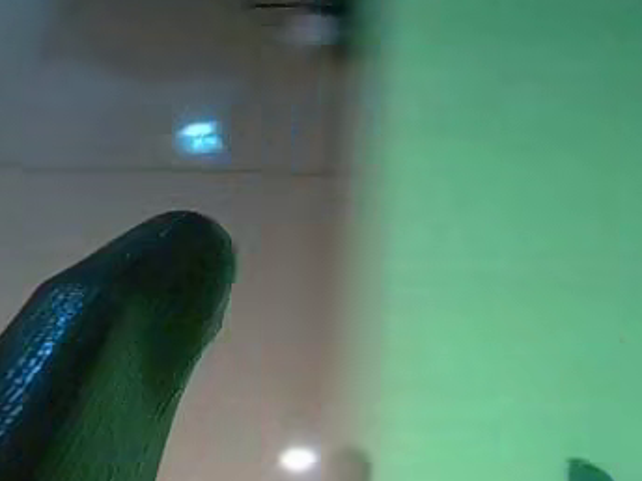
From the lens, point (25,446) is about 6.5 cm away.
Between point (495,345) and point (180,373), the more distant from the lens is point (495,345).
Point (144,401) sits 8.3 cm from the camera.
Between point (510,254) and point (405,442), the object deeper in the scene is point (510,254).
Relative to the camera, point (407,414) sits at a depth of 29.2 cm.
